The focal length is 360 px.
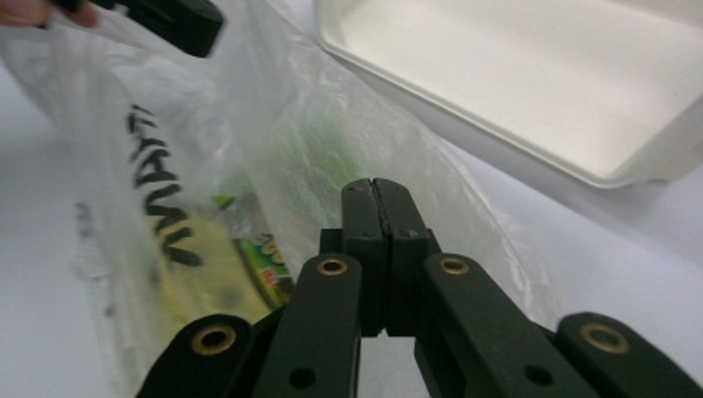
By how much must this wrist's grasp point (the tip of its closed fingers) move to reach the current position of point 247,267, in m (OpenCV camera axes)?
(-0.069, 0.034, 0.099)

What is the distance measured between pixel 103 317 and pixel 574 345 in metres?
0.24

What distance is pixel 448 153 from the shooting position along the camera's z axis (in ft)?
0.79

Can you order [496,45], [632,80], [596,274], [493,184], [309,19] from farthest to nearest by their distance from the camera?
[309,19], [496,45], [632,80], [493,184], [596,274]

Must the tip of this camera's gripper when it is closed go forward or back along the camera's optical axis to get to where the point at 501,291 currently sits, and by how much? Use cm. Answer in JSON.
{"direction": "back", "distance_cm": 4.8}

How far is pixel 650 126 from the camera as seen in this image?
23.5 cm

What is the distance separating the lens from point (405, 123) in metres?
0.25

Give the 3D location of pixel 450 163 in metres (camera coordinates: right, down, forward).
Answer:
(0.064, -0.023, 0.233)

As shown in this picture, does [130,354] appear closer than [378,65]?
Yes

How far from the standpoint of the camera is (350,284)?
67 mm

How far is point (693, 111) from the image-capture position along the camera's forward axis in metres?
0.23

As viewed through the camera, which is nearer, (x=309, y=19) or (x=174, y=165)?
(x=174, y=165)

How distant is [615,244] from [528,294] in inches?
2.35

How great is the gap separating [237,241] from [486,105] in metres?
0.20

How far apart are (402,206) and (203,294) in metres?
0.15

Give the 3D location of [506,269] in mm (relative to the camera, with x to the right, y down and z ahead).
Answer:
(85, 39, 197)

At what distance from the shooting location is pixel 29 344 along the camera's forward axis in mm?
209

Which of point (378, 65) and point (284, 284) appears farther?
point (378, 65)

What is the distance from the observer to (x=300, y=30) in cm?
33.3

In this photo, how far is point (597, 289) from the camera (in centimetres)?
18.7

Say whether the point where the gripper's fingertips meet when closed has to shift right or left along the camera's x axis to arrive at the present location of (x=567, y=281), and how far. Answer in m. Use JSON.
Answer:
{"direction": "right", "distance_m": 0.107}

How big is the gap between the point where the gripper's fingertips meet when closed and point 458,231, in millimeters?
112

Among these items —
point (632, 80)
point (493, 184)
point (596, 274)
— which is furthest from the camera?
point (632, 80)

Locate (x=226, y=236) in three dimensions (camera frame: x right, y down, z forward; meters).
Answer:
(-0.077, 0.023, 0.223)

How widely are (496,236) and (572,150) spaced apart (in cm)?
8.5

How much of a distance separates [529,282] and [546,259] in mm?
18

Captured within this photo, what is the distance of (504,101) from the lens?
0.26 meters
